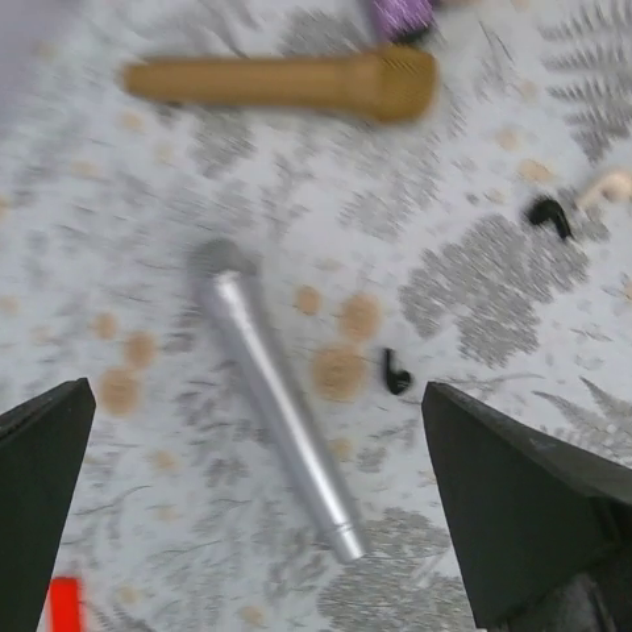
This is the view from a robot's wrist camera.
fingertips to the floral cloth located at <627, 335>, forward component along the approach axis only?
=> 12.6 centimeters.
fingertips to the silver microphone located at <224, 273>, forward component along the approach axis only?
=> 18.6 centimeters.
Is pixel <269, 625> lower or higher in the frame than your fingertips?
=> Lower.
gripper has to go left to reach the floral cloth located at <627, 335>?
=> No.
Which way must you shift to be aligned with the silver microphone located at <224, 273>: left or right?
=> Left.
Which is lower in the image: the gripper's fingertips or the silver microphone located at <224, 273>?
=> The gripper's fingertips.
